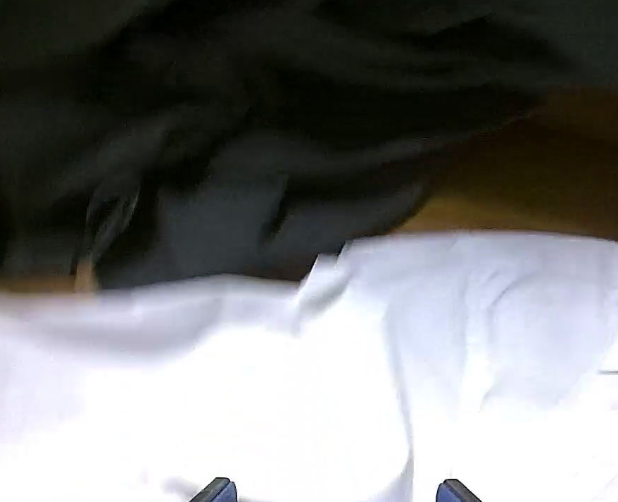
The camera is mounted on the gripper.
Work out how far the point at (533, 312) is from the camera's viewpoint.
The camera is 0.279 metres from the point at (533, 312).

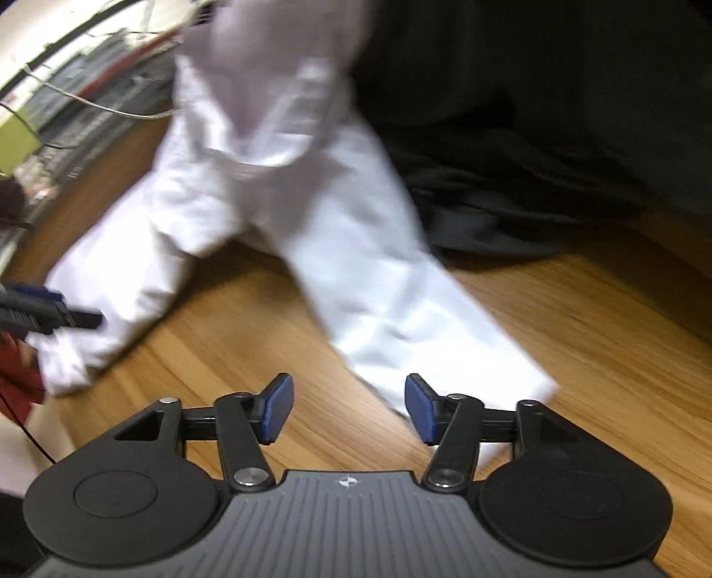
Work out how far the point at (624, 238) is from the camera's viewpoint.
The camera is 0.270 metres from the point at (624, 238).

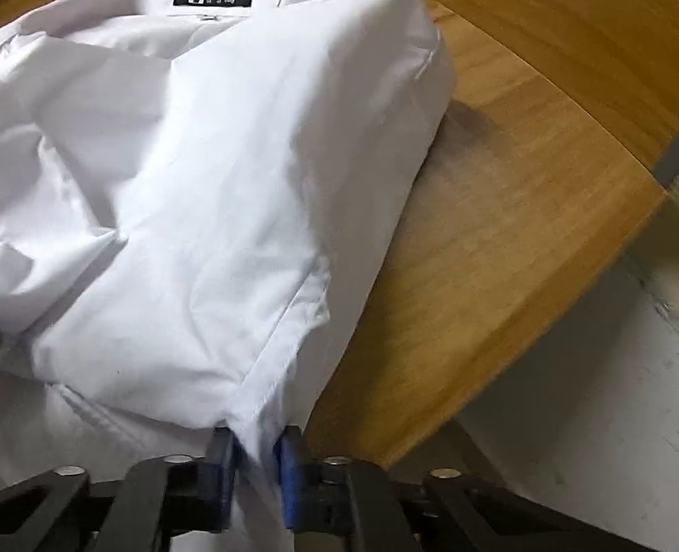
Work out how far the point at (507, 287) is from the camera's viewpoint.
The camera is 0.256 metres from the point at (507, 287).

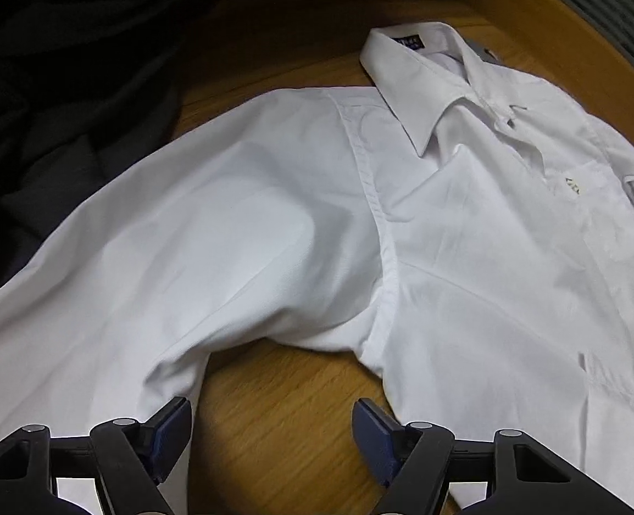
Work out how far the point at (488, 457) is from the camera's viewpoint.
The camera is 0.085 metres from the point at (488, 457).

